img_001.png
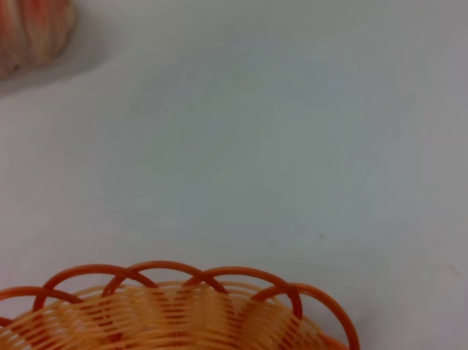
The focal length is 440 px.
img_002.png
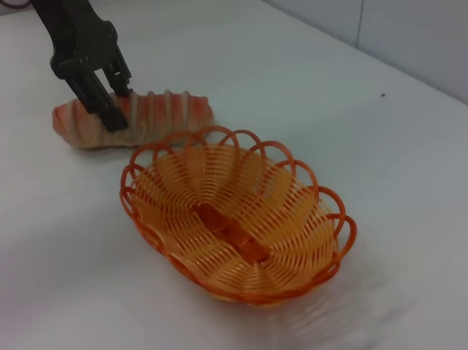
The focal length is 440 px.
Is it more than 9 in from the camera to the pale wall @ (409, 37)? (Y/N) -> Y
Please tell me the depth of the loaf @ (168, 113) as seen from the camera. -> approx. 16.2 in
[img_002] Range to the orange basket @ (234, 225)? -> approx. 12.9 in
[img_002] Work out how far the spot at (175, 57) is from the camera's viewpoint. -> approx. 23.3 in
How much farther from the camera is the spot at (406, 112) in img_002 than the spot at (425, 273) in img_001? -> 9.4 in
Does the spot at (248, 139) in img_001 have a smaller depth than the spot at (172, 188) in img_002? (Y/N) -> Y
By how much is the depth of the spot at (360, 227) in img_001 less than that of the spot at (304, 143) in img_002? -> 7.5 in
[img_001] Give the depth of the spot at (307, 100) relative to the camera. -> approx. 10.4 in
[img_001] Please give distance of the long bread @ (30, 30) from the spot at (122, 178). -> approx. 3.9 in
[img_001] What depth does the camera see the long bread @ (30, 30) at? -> approx. 9.9 in
